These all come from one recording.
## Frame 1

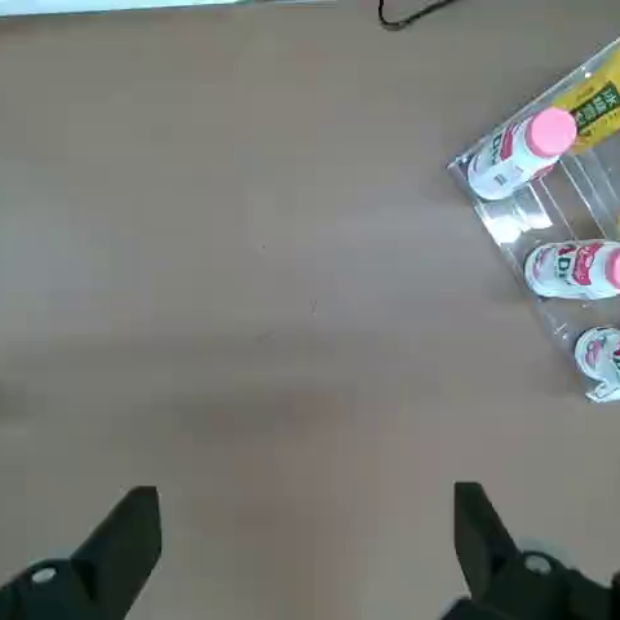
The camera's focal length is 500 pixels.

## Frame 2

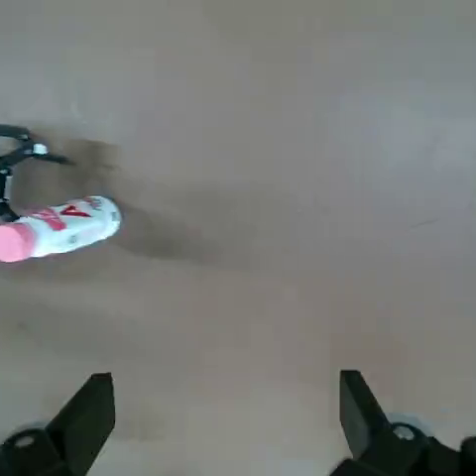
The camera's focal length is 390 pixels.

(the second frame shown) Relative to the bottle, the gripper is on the right.
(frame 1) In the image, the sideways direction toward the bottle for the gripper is right.
